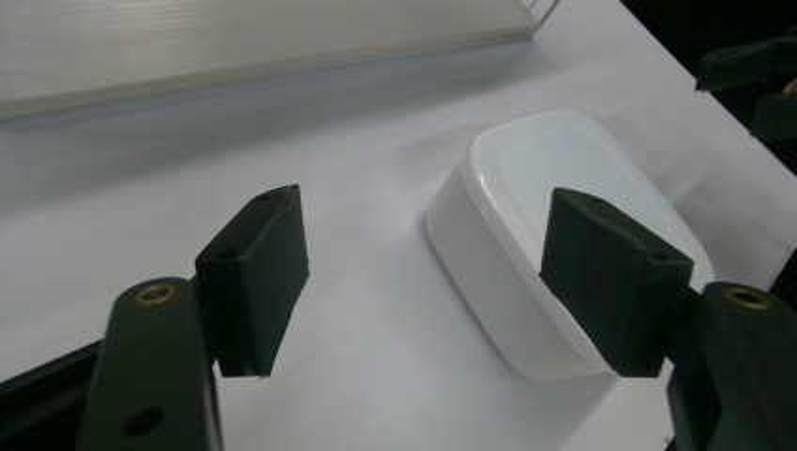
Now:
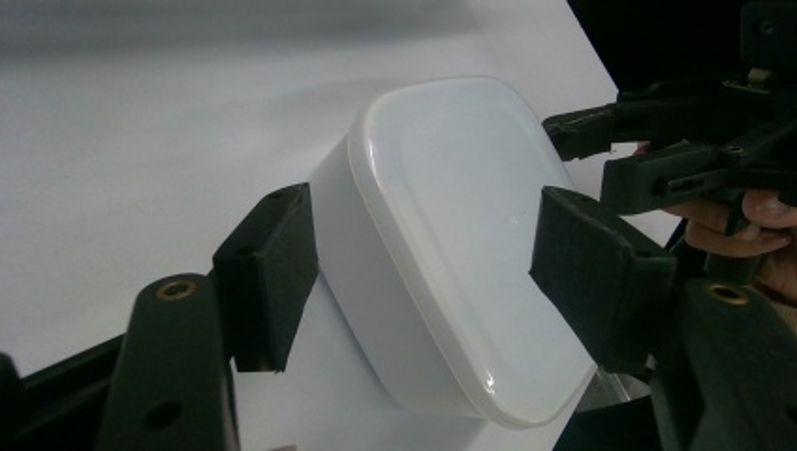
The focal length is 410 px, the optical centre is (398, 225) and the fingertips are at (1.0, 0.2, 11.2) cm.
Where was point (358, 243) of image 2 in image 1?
[477, 245]
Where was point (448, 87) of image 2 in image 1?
[534, 121]
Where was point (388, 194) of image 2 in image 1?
[499, 208]
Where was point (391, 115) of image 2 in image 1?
[492, 147]
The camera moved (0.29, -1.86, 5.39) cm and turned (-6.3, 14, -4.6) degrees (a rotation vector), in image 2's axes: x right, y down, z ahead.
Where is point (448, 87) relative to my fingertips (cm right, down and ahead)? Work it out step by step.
In image 1: (534, 121)
Lens distortion: small
With the camera's turn undone = (534, 121) rotated by (6.3, -14, 4.6) degrees = (441, 85)
Shift in x = 441 - 448 = -7 px, too small to triangulate
Depth ≈ 16.0 cm
Right of the camera = (x - centre x) · depth / focal length = (448 - 398) · 16.0 / 410 = 2.0 cm
Down from the camera = (y - centre y) · depth / focal length = (87 - 225) · 16.0 / 410 = -5.4 cm
From the fingertips = (right, down, depth) - fingertips = (2.0, -5.4, 16.0) - (1.0, 0.2, 11.2) = (1.0, -5.6, 4.8) cm
Between the fingers? no
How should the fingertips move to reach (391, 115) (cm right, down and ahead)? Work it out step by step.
In image 1: (492, 147)
Lens distortion: small
With the camera's turn undone = (492, 147) rotated by (6.3, -14, 4.6) degrees = (399, 106)
Shift in y = 106 - 115 = -9 px, too small to triangulate
Depth ≈ 13.4 cm
Right of the camera = (x - centre x) · depth / focal length = (391 - 398) · 13.4 / 410 = -0.2 cm
Down from the camera = (y - centre y) · depth / focal length = (115 - 225) · 13.4 / 410 = -3.6 cm
From the fingertips = (right, down, depth) - fingertips = (-0.2, -3.6, 13.4) - (1.0, 0.2, 11.2) = (-1.2, -3.8, 2.2) cm
Between the fingers? no
